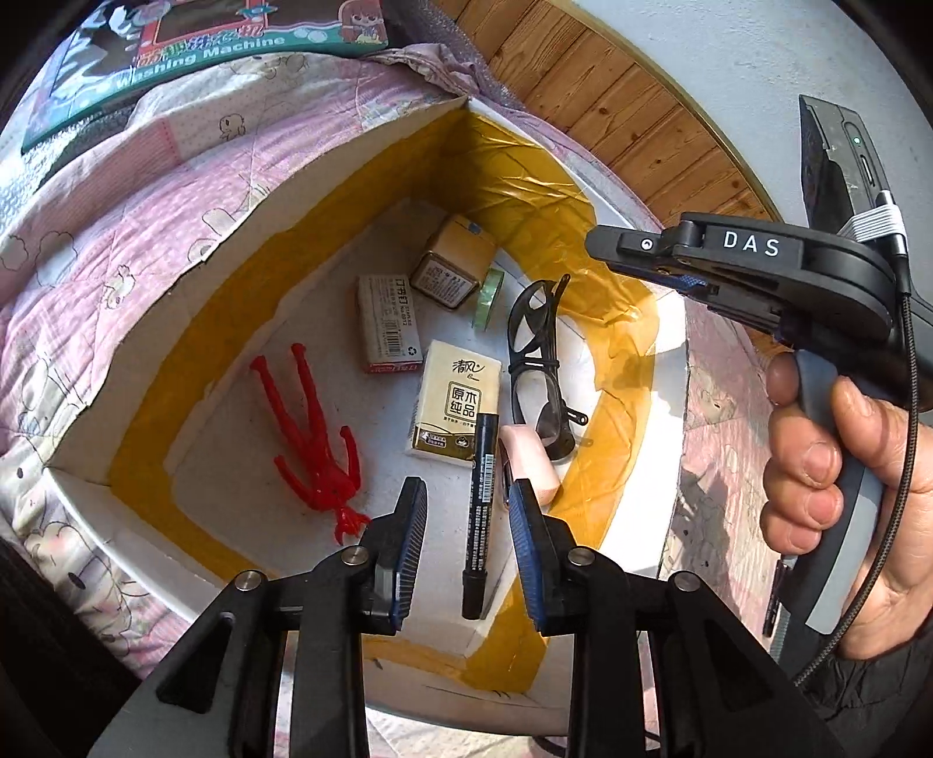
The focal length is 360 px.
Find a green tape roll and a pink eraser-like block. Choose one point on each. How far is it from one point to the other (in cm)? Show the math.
Green tape roll: pixel (488, 298), depth ≈ 24.2 cm
Pink eraser-like block: pixel (530, 461), depth ≈ 23.0 cm
Offset in the image plane ≈ 11.4 cm
Depth offset = 24.2 - 23.0 = 1.2 cm
Distance = √(offset in the image plane² + depth offset²) = √(11.4² + 1.2²) = 11.5 cm
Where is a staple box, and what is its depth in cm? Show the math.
Pixel: (387, 324)
Edge pixels: (359, 325), (416, 319)
Span in the image = √((416 - 359)² + (325 - 319)²) = 57 px
Actual span ≈ 3.9 cm
Distance = focal length · actual span / span in the image = 360 · 3.9 / 57 = 24.6 cm
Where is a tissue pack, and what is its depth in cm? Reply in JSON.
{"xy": [457, 403], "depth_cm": 22.4}
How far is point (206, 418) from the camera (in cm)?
16.6
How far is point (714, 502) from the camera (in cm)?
39.1
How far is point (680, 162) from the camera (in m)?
0.421
